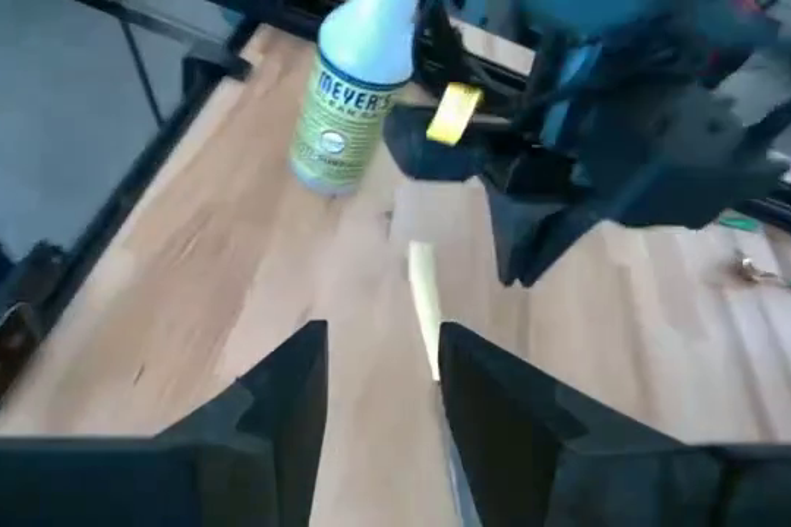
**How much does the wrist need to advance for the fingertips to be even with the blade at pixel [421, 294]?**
228 mm

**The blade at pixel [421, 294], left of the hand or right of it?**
right

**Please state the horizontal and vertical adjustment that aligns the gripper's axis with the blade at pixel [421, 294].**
48 mm right, then 94 mm down

